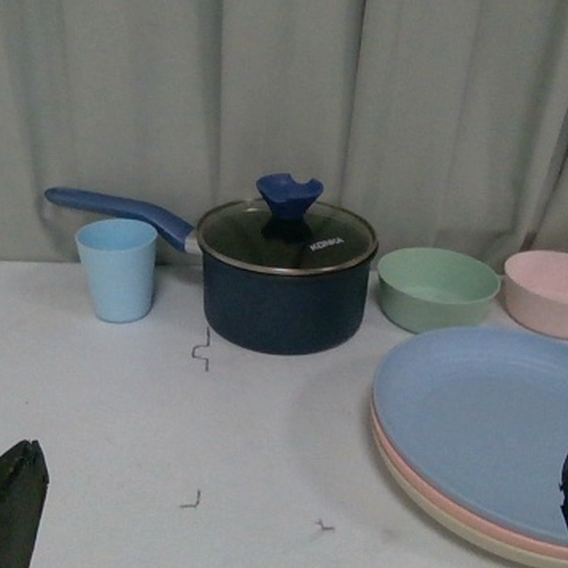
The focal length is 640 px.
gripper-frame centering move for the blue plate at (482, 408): right by 18.9 cm, then down by 24.6 cm
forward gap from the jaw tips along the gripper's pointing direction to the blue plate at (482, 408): 31.9 cm
